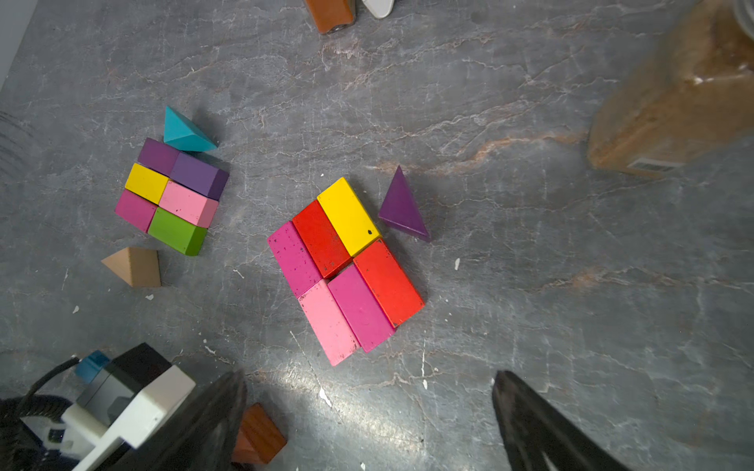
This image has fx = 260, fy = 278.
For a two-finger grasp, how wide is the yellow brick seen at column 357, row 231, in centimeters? 3.0 centimeters
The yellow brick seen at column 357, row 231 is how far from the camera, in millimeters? 221 millimeters
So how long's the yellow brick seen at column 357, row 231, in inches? 2.4 inches
